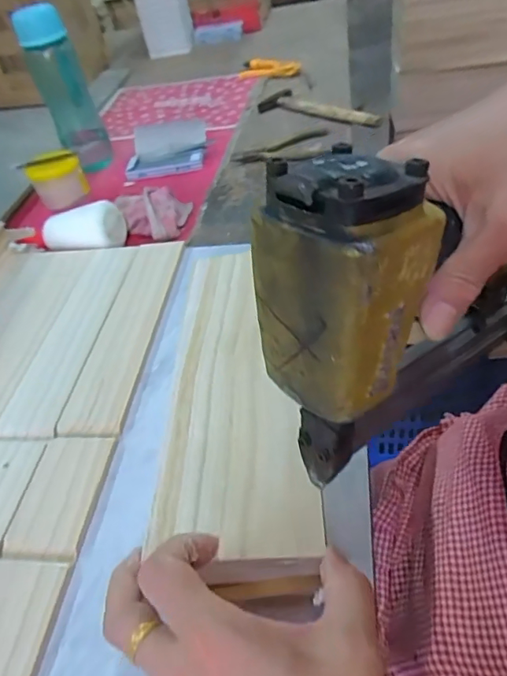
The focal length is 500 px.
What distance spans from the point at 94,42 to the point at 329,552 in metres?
1.353

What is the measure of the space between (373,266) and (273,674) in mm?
162

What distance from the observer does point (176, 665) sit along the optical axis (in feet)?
0.699

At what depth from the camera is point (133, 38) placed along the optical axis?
5.022ft

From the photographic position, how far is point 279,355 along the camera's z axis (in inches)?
8.60

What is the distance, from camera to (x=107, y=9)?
2.022 m

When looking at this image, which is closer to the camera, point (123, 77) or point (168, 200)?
point (168, 200)

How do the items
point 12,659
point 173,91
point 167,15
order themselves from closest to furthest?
1. point 12,659
2. point 173,91
3. point 167,15

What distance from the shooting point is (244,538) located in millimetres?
268

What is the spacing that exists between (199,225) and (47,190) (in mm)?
260

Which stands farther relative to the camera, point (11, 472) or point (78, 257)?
point (78, 257)

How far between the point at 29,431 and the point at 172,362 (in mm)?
133

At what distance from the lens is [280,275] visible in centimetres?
19.2

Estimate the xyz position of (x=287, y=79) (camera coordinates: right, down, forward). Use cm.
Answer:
(7.0, -52.8, 101.5)

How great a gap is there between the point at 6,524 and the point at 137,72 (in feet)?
3.789

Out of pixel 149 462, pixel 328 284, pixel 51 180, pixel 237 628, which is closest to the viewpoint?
pixel 328 284

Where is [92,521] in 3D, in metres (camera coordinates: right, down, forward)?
(-0.117, 0.133, 0.359)

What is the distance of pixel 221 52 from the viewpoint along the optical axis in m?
1.315

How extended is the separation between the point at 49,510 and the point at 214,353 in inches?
6.60

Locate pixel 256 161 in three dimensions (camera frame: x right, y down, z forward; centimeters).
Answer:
(0.4, -27.0, 75.8)

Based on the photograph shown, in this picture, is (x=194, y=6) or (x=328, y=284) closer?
(x=328, y=284)

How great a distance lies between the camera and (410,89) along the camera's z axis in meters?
0.885

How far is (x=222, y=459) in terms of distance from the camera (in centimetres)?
30.5
